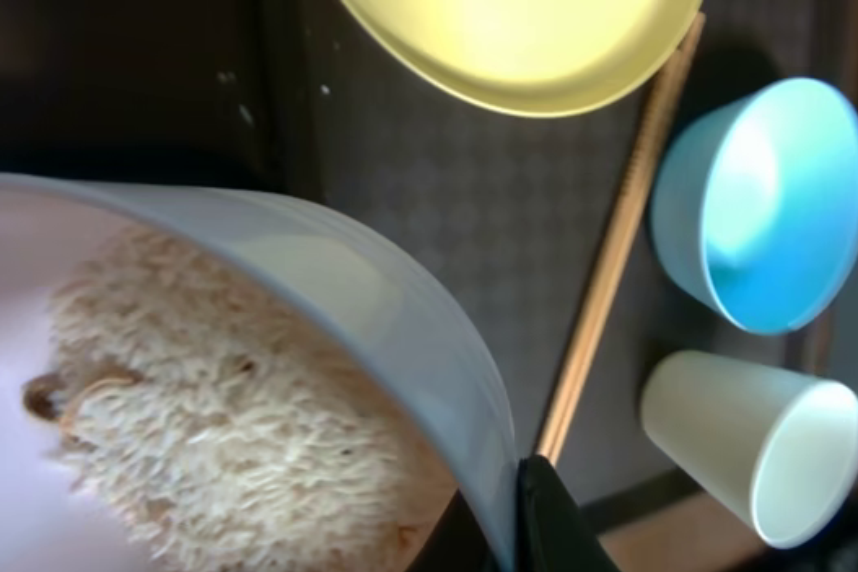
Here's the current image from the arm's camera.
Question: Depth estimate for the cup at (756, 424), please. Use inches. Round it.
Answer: ~9 in

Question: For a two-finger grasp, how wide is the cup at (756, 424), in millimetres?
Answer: ~68 mm

